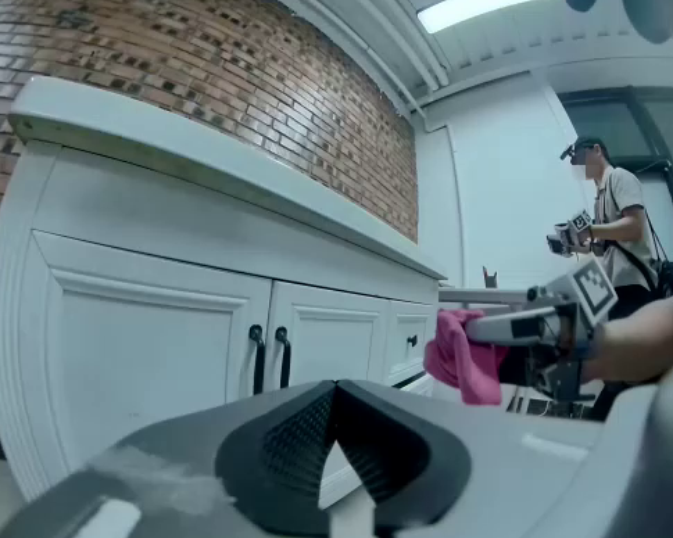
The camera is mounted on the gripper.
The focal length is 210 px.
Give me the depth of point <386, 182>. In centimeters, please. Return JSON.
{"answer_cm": 143.4}
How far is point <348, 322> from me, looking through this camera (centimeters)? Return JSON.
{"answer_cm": 38.0}
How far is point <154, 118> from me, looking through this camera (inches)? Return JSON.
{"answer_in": 5.3}
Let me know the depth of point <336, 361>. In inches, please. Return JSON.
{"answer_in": 13.9}
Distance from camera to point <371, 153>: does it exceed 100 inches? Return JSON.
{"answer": false}
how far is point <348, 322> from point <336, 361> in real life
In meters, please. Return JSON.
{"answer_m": 0.074}
